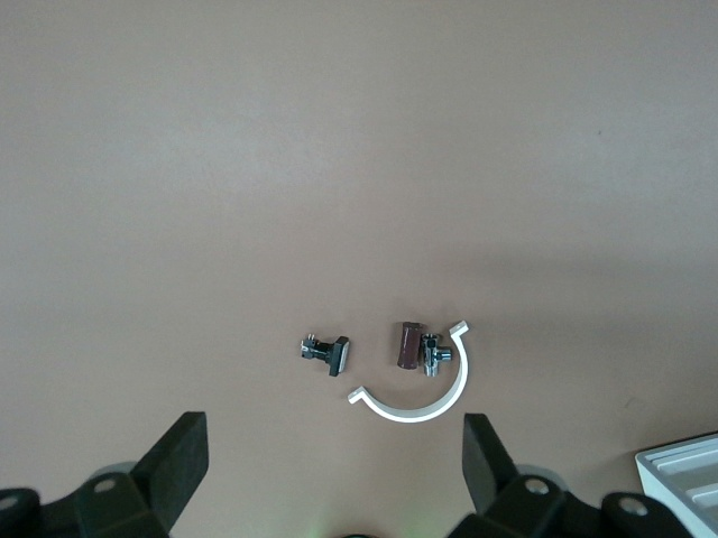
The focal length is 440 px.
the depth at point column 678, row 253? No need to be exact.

23 in.

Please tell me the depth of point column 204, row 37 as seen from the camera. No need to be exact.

22 in.

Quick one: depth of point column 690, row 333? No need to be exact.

24 in.

